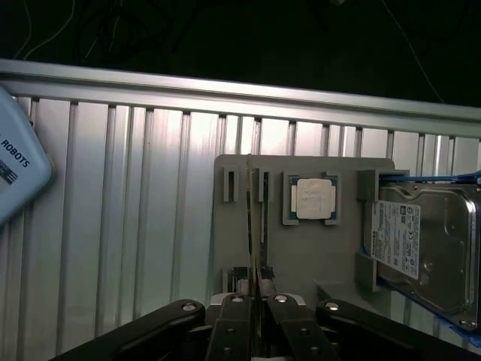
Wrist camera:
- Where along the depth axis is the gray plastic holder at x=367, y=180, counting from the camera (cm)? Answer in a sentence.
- The camera sees the gray plastic holder at x=367, y=180 at a depth of 31.0 centimetres.
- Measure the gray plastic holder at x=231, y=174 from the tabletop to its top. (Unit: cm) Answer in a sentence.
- In this pose, the height of the gray plastic holder at x=231, y=174 is 2.8 centimetres.
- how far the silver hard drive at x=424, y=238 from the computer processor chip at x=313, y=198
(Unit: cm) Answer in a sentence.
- distance from the silver hard drive at x=424, y=238 to the computer processor chip at x=313, y=198 is roughly 11.0 centimetres
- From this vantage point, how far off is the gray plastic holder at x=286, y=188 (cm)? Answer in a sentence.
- From where the picture was taken, the gray plastic holder at x=286, y=188 is about 31.4 centimetres away.
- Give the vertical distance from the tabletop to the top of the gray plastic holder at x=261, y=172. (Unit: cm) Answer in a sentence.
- The top of the gray plastic holder at x=261, y=172 is 3.3 centimetres above the tabletop.
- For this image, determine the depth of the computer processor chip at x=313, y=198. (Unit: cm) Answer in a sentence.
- The distance from the camera to the computer processor chip at x=313, y=198 is 31.3 centimetres.
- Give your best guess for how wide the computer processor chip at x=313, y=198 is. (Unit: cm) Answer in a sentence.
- The estimated width of the computer processor chip at x=313, y=198 is 4.9 centimetres.
